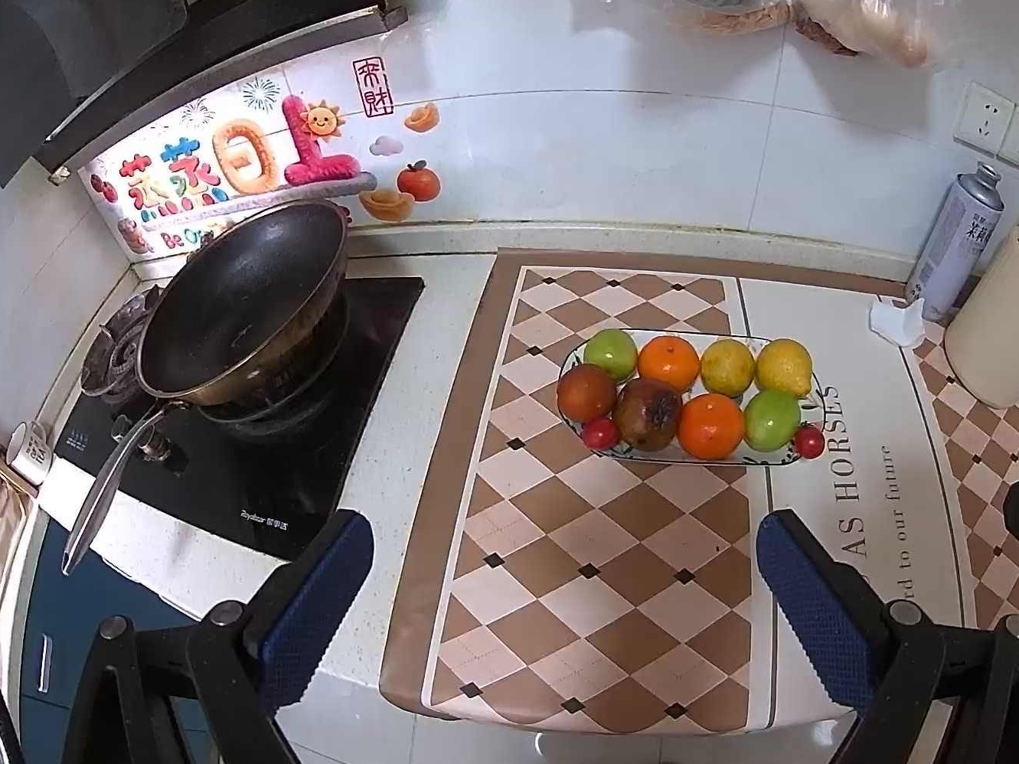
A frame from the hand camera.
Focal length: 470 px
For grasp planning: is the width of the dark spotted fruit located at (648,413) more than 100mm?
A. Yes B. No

B

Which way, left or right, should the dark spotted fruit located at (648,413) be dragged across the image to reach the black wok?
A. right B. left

B

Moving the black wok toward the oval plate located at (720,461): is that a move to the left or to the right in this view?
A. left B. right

B

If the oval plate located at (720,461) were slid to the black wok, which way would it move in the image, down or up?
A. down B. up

B

